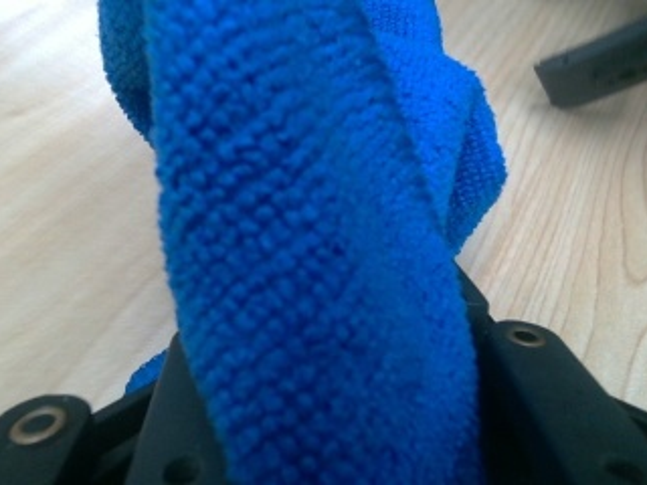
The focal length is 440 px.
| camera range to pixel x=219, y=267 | 5.2 centimeters |
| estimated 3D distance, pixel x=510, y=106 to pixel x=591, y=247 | 6.9 centimeters |
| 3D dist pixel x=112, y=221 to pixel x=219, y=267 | 11.4 centimeters |
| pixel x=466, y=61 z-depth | 20.2 centimeters |
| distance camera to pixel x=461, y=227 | 10.5 centimeters |
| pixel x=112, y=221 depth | 14.8 centimeters |
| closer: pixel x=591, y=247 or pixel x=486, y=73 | pixel x=591, y=247 |
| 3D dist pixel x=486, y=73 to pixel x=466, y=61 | 1.1 centimeters |
